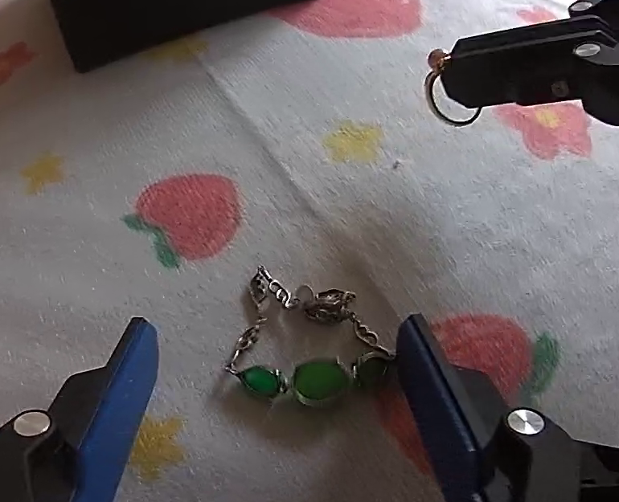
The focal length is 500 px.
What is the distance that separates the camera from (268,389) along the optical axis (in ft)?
0.394

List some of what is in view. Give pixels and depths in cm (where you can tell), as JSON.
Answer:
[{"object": "white cloth", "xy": [295, 154], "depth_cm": 16.5}, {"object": "ring", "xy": [452, 106]}, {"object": "bracelet", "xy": [307, 347]}]

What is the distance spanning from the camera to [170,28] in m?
0.195

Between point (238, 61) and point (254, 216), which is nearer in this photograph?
point (254, 216)

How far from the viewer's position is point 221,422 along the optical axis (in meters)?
0.118

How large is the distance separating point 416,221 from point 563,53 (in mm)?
68

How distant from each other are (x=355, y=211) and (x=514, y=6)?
0.557 feet

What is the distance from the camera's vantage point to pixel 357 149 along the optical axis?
0.167m

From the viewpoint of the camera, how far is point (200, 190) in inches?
6.15

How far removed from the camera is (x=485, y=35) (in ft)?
0.463

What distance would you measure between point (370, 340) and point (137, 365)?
0.060 m

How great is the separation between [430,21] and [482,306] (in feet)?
0.480

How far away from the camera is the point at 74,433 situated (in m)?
0.073

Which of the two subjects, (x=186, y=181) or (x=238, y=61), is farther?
(x=238, y=61)

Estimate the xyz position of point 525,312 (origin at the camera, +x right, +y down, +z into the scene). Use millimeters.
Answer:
(63, 19, 135)

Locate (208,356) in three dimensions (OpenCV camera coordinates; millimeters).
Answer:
(-26, 28, 127)

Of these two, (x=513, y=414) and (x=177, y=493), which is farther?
(x=177, y=493)

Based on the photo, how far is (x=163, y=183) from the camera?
0.516ft
